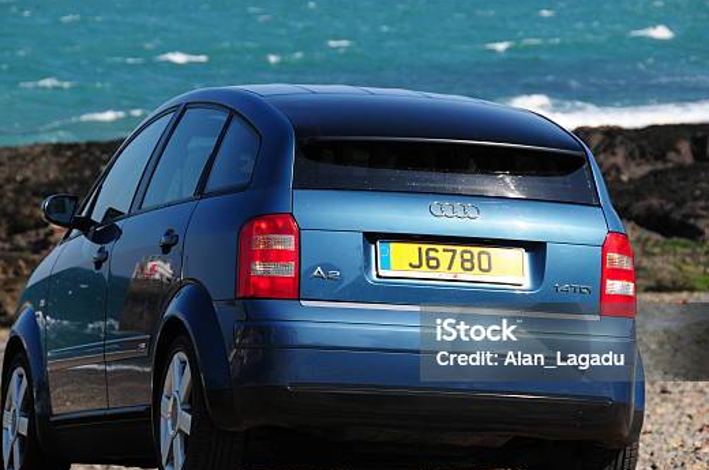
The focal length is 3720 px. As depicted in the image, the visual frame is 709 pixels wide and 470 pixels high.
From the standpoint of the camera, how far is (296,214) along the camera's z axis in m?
14.1

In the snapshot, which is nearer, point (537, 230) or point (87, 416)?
point (537, 230)

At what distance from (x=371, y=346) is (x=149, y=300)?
2.03 meters

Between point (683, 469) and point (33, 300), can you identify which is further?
point (683, 469)

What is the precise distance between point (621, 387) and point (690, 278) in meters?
64.4

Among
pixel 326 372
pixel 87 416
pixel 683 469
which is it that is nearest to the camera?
pixel 326 372

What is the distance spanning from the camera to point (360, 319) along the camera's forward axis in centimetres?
1390

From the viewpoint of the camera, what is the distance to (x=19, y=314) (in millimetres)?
19791

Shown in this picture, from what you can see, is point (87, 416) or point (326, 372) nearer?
point (326, 372)

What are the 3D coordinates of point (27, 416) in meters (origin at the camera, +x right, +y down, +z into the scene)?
(-1.66, 0.92, 18.93)

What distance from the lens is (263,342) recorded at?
13.9m

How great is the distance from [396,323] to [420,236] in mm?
393

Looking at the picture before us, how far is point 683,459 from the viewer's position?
2703 centimetres

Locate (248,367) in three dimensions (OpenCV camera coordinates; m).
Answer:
(-0.40, 0.50, 14.07)

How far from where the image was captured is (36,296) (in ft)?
62.9

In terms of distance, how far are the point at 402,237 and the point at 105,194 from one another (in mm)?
4315

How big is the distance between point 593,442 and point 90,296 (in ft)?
9.74

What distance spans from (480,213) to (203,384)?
1.28 meters

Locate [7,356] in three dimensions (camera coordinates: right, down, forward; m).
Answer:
(-1.86, 0.65, 19.96)

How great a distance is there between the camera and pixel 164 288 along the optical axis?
50.5ft

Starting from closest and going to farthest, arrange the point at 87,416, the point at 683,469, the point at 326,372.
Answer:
the point at 326,372, the point at 87,416, the point at 683,469

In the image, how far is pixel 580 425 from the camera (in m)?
14.7

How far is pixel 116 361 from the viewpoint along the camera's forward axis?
54.3 feet
